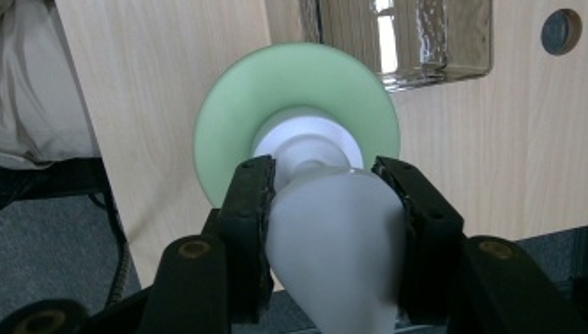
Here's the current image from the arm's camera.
Q: Let me know the depth of the spot at (25, 301). Reply in plain English.
A: 1051 mm.
Q: Work out how far the spot at (407, 117) is from the camera's viewpoint. Reply in plain English.
A: 425 mm from the camera.
Q: Measure the spot at (290, 244) to the spot at (587, 241), straight line. Reply in plain English.
A: About 1555 mm, straight-line.
Q: What's the depth to the spot at (560, 172)? Reply in plain English.
A: Somewhere near 471 mm.
Q: whats closer to the camera the spot at (290, 244) or the spot at (232, 48)
Reply in plain English.
A: The closer one is the spot at (290, 244).
Q: please estimate depth for the spot at (587, 241)
Reply in plain English.
A: Approximately 1274 mm.
